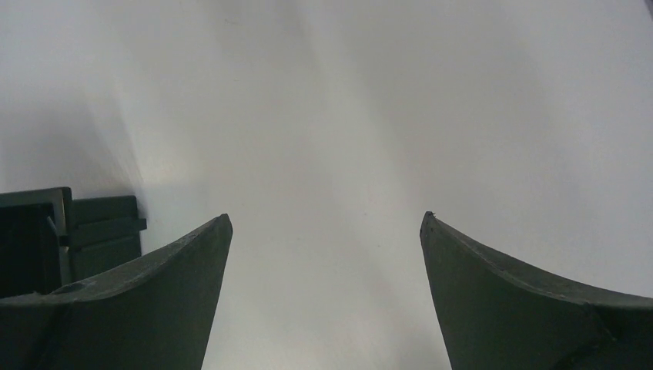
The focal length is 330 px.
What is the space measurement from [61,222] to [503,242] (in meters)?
0.304

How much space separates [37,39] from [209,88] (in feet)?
0.544

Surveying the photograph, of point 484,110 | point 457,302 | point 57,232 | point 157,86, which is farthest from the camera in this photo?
point 157,86

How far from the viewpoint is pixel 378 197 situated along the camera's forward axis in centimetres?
26.0

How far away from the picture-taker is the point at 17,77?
293mm

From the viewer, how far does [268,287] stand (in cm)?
27.3

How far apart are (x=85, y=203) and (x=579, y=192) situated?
0.349 m

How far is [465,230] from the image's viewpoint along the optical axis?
0.826 ft

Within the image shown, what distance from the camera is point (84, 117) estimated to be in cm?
28.7

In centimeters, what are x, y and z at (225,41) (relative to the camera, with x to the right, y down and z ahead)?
(-8.5, -11.7, 26.9)

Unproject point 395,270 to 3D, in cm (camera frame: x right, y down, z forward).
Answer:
(5.2, 6.7, 26.0)

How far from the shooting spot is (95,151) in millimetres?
288

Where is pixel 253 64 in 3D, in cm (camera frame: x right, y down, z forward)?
(-6.1, -9.7, 26.7)

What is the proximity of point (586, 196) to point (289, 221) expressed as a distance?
22.3cm

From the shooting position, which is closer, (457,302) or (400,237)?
(457,302)

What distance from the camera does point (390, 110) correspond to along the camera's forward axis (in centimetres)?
25.6

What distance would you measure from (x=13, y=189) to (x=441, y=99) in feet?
1.255

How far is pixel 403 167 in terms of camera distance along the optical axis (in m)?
0.256

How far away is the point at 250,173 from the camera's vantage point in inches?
10.69

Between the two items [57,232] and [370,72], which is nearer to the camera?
[57,232]

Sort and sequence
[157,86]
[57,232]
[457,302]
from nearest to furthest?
[457,302], [57,232], [157,86]

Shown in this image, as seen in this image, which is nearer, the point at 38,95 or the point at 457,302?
the point at 457,302

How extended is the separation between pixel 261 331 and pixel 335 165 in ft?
0.496
